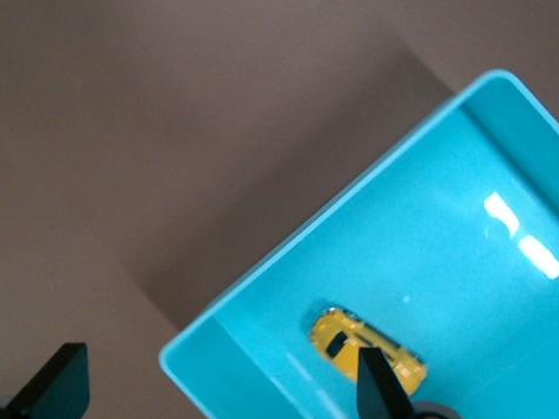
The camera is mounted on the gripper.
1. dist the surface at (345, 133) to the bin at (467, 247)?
14.4 cm
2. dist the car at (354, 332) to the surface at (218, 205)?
16.4 cm
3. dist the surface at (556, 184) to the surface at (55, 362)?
36.4 cm
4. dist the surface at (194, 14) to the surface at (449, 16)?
21.4 cm
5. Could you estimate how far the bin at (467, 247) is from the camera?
40.7 cm
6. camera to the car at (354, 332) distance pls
40.6 cm
